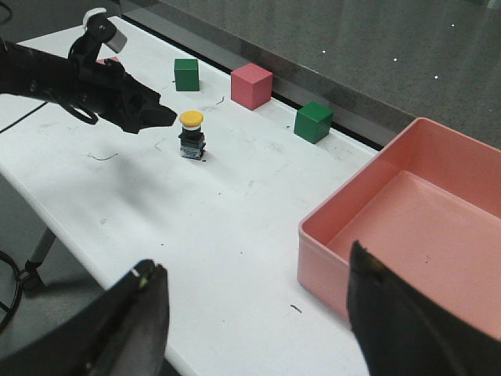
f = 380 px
Q1. Jaw opening for the green cube at (314, 117)?
A: 6.7 cm B: 18.8 cm C: 9.4 cm D: 13.3 cm
A1. A

